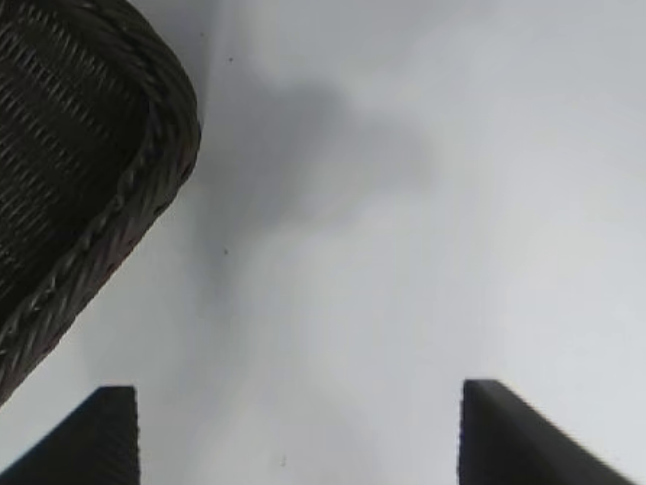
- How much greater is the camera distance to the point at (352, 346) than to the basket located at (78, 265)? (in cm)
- around 5.9 cm
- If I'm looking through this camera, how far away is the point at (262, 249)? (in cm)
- around 31.7 cm
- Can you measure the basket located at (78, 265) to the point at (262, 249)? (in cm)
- around 8.9 cm
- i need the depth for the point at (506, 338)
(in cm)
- around 29.7 cm
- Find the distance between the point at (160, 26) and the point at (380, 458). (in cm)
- around 21.1 cm
